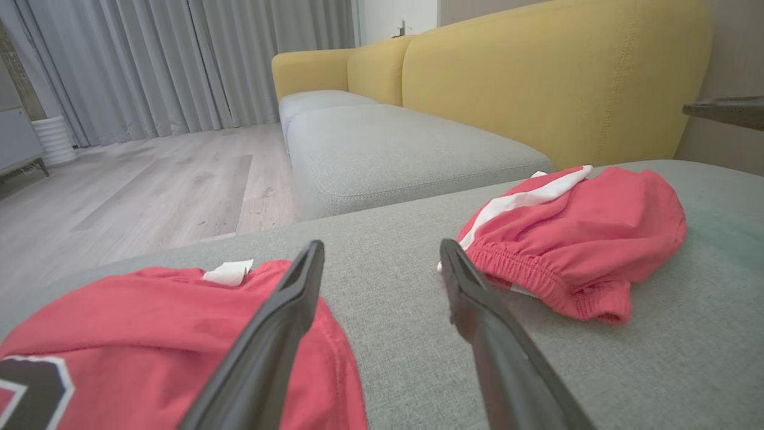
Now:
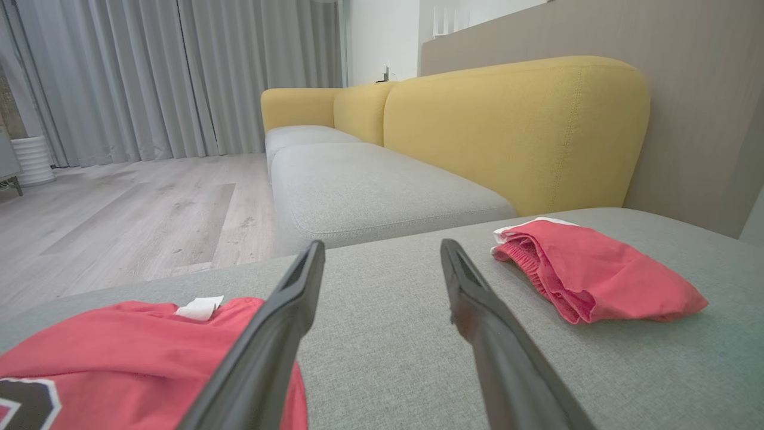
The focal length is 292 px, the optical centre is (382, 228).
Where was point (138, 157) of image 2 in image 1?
[155, 133]
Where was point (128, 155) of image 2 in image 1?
[145, 132]
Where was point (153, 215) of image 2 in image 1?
[175, 190]
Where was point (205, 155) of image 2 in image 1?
[220, 128]
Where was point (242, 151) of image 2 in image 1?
[256, 122]
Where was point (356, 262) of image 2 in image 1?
[392, 222]
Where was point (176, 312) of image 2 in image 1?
[203, 276]
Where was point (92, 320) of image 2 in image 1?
[108, 287]
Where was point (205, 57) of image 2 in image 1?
[211, 23]
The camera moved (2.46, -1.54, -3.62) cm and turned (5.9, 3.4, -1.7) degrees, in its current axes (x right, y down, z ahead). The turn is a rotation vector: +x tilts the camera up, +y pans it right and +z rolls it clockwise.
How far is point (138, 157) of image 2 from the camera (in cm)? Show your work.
In image 1: (155, 133)
Lens distortion: small
Corrected for the turn = (155, 133) rotated by (-5.9, -3.4, 1.7) degrees = (136, 155)
Disparity in x = 136 - 138 = -2 px, too small to triangulate
Depth by eye: about 290.4 cm
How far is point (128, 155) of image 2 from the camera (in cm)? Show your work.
In image 1: (145, 132)
Lens distortion: too large to triangulate
Depth by eye: about 286.3 cm
